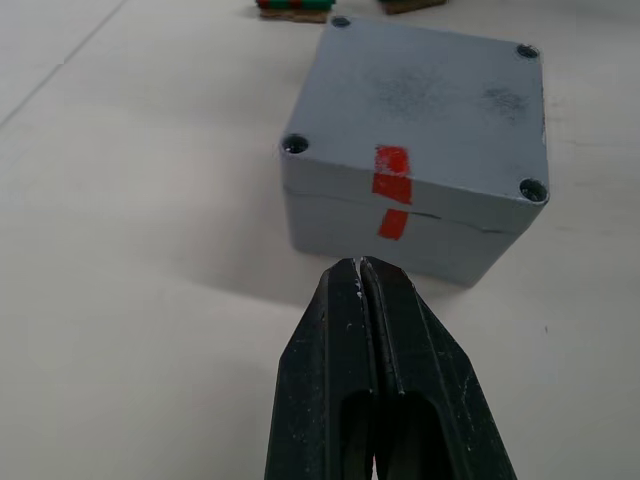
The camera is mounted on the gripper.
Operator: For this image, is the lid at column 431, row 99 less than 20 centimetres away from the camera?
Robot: yes
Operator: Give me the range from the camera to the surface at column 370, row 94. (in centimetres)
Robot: about 13.4 centimetres
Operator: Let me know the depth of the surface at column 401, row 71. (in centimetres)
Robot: about 14.0 centimetres
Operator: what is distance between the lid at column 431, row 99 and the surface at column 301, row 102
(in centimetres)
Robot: about 4.4 centimetres
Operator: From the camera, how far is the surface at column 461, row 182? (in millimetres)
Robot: about 112 millimetres
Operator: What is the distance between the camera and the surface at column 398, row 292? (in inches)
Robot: about 2.9 inches
